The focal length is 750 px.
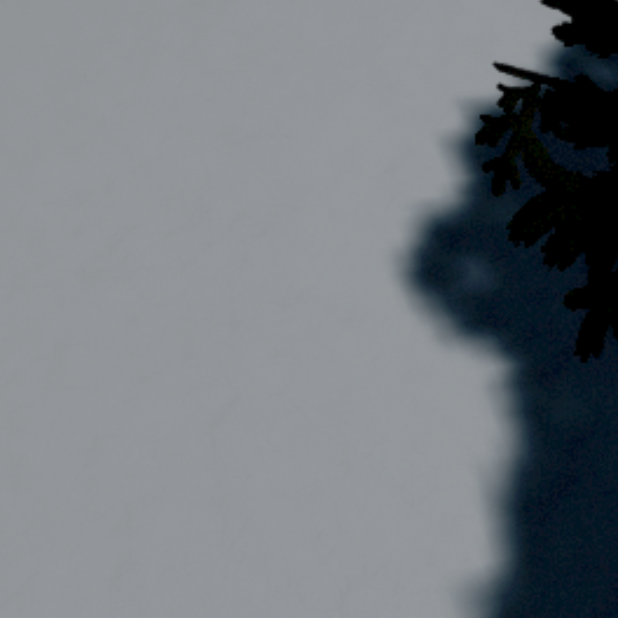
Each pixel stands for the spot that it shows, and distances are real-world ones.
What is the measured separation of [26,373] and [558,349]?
196cm

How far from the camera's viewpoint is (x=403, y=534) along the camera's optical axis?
2514mm

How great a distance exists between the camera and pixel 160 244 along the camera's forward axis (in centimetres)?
288

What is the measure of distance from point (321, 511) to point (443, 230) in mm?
1285

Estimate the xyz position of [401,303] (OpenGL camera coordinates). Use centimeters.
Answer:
(34, 3, -294)

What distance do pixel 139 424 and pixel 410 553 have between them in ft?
3.23

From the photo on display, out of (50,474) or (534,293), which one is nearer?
(50,474)

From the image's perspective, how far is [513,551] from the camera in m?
2.55

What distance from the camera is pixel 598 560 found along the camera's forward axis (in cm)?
259

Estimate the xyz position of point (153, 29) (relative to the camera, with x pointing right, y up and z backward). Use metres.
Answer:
(-0.74, 1.32, -3.44)

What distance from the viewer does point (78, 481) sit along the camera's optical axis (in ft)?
7.87

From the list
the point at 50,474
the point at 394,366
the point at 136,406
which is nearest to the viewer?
the point at 50,474

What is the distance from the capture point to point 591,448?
9.11 ft

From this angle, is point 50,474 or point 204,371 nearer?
point 50,474

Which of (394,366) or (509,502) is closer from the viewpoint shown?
(509,502)

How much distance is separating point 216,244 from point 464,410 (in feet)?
3.66

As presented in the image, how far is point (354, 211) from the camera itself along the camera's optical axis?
3.10m

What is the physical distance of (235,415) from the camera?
260 cm

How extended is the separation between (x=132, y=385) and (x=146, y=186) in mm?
886

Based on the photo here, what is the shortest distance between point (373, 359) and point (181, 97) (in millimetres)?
1450

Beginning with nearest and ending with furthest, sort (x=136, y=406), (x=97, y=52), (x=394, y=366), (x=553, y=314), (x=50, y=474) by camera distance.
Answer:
(x=50, y=474)
(x=136, y=406)
(x=394, y=366)
(x=553, y=314)
(x=97, y=52)

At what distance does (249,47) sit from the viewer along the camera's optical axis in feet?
11.4

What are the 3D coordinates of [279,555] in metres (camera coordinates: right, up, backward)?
(-0.10, -0.78, -2.40)
